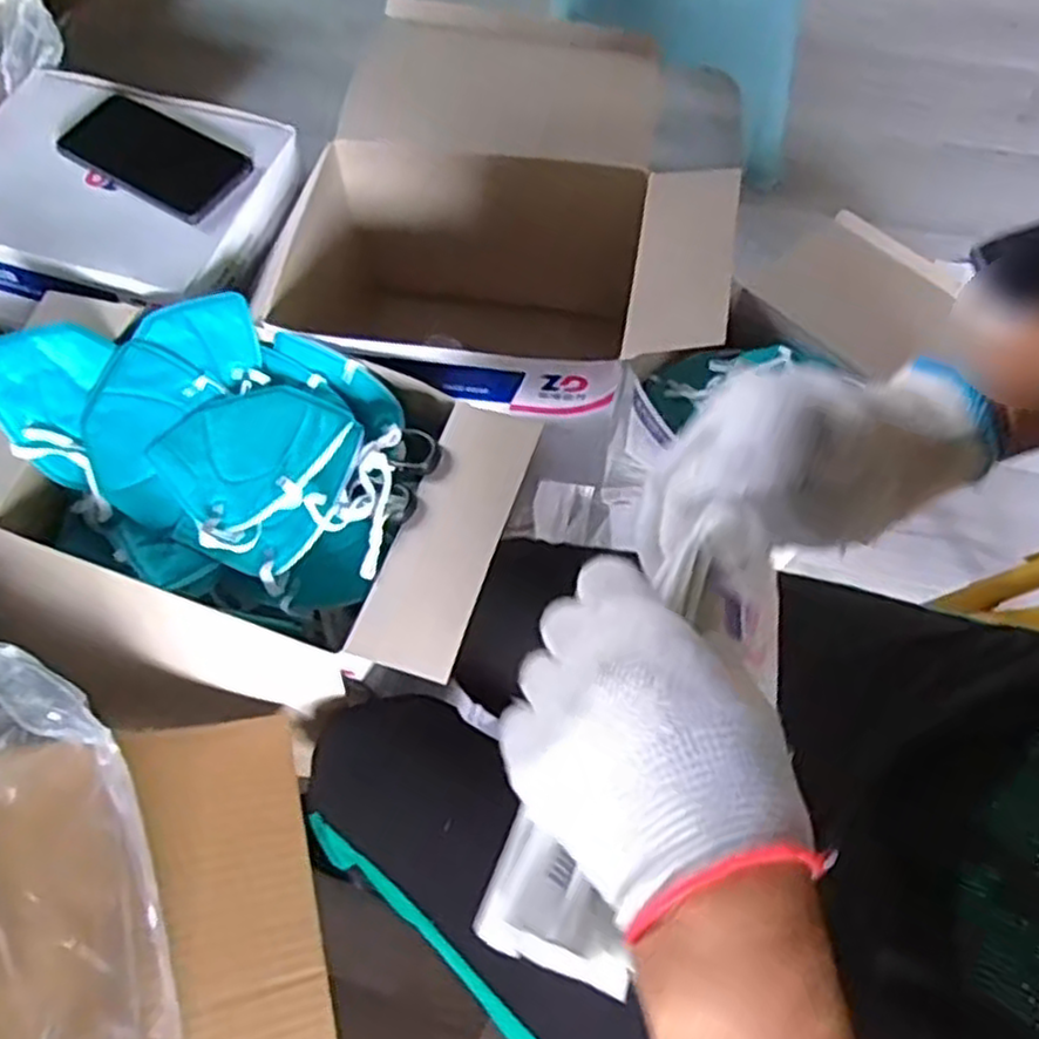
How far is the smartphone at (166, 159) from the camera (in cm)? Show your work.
Edge pixels: (79, 120), (228, 194)
Actual span across the view ≈ 13.7 cm
Apparent span = sqrt((228 - 79)^2 + (194 - 120)^2) = 166 px
Focal length ≈ 840 px
Distance = focal length * actual span / apparent span = 840 * 13.7 / 166 = 69.3 cm
